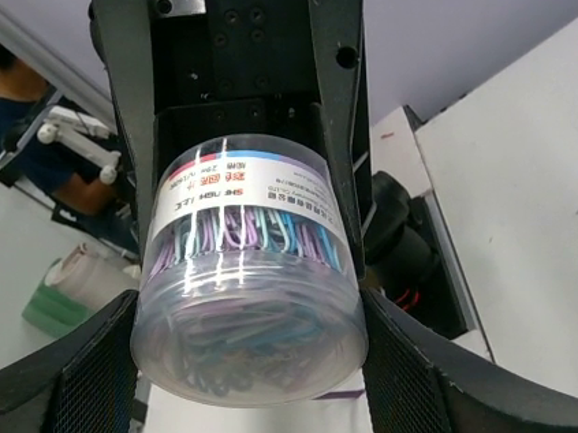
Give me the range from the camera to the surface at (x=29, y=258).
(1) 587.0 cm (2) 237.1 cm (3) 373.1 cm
(2)
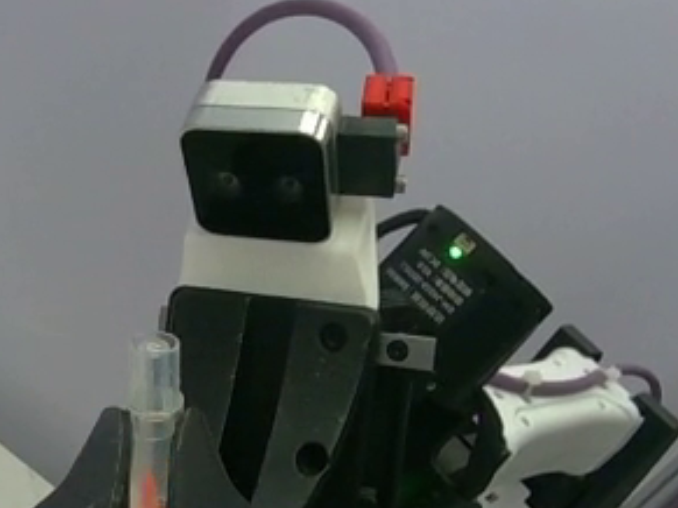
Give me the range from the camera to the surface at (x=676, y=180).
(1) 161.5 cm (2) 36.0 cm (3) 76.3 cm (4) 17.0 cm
(3)
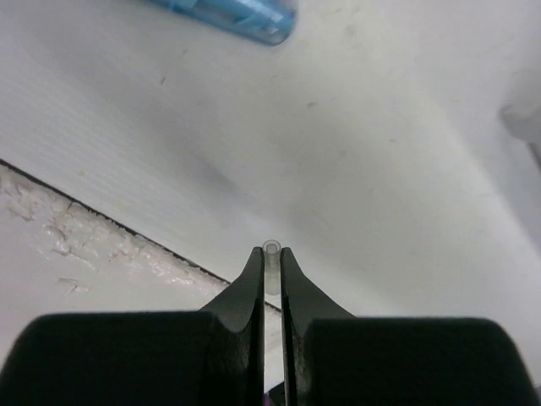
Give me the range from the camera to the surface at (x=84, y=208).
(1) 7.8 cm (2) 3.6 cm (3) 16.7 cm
(3)
